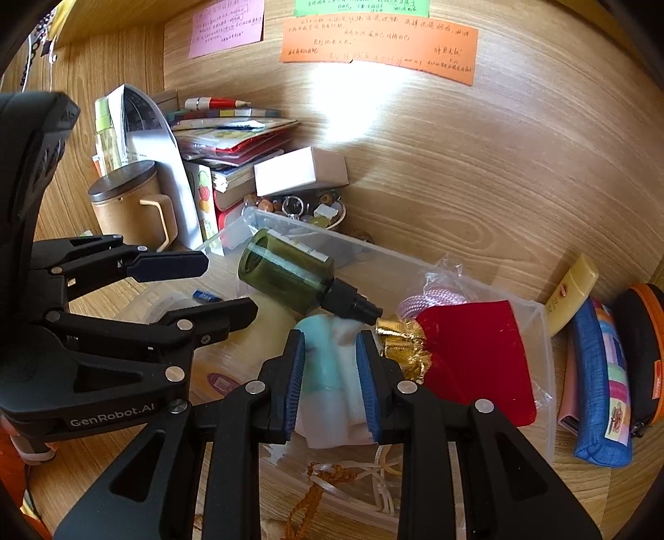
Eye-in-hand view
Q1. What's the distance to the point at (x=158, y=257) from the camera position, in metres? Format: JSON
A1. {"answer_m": 0.132}

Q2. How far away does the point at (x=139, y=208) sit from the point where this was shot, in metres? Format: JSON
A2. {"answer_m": 0.207}

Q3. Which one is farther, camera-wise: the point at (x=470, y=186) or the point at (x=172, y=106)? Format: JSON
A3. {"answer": "point at (x=172, y=106)"}

